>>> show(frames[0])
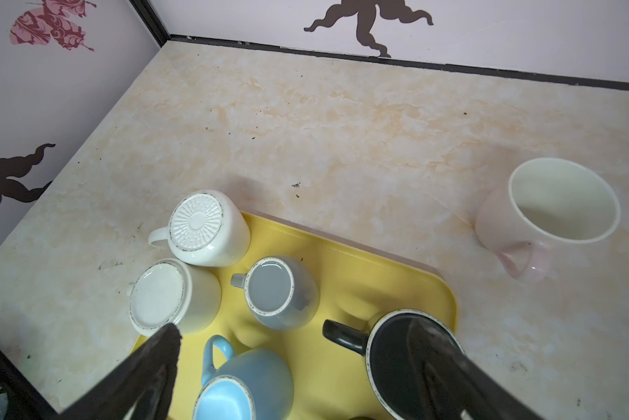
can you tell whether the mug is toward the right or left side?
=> right
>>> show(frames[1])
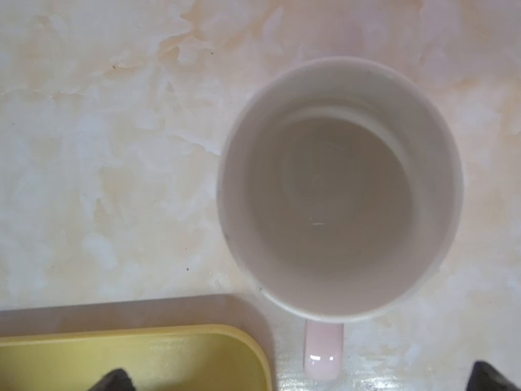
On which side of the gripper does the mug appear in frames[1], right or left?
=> right
